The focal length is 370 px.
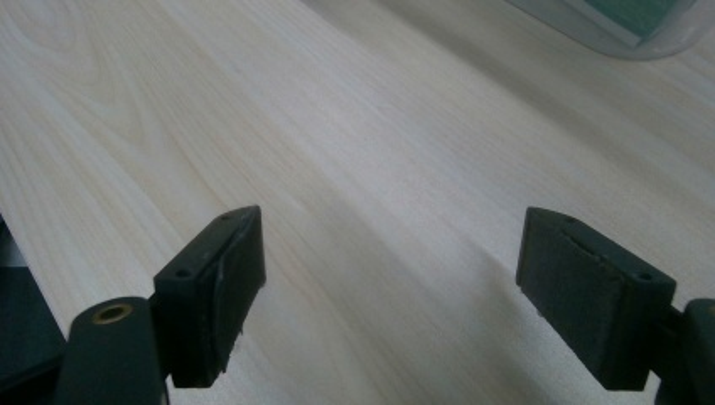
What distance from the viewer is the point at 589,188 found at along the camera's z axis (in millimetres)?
127

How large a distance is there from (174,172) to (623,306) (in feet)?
0.500

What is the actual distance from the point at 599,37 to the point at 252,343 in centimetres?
17.4

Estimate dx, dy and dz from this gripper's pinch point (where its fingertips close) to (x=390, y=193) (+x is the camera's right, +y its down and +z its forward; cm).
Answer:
(0.4, -1.0, 2.4)

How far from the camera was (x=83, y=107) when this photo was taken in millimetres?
168

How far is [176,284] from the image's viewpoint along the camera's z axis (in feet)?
0.218

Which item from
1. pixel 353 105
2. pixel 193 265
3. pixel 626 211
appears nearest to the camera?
pixel 193 265

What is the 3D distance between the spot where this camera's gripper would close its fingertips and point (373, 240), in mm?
20

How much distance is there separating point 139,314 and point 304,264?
6.9 centimetres

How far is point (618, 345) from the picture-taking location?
69 mm

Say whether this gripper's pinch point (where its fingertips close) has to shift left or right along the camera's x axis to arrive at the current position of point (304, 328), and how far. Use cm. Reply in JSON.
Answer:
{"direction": "left", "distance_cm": 2.7}

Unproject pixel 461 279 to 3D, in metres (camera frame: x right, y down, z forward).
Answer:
(0.035, 0.026, 0.123)

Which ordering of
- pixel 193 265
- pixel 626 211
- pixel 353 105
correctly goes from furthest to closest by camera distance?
pixel 353 105
pixel 626 211
pixel 193 265

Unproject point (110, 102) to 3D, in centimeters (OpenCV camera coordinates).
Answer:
(-11.3, -4.6, 16.7)

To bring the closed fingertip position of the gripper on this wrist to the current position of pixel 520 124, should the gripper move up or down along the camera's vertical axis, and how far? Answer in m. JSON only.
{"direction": "up", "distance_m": 0.036}

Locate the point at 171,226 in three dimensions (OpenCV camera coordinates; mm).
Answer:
(-72, 10, 142)

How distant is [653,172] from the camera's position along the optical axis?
0.126 metres

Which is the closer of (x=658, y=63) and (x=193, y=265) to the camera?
(x=193, y=265)

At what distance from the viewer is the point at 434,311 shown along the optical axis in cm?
12.1

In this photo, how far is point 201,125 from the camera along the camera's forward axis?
0.156 m

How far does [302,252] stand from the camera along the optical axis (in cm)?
13.3

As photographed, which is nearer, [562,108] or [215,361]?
[215,361]

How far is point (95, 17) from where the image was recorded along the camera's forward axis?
186 millimetres

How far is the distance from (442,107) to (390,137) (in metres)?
0.024

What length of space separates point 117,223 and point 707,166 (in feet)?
0.719

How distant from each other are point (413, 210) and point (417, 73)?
0.195ft

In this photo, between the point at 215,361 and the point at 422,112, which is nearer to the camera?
the point at 215,361
